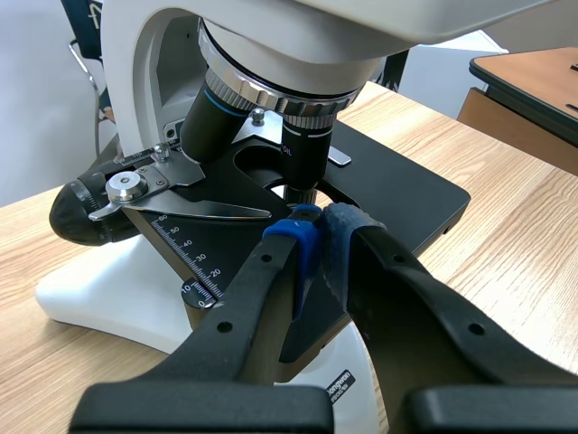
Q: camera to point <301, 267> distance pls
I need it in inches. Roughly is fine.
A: ~4 inches
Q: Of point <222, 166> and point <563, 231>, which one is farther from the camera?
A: point <563, 231>
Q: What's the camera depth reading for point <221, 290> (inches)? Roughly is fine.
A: ~5 inches
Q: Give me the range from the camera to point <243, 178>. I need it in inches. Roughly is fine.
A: ~7 inches
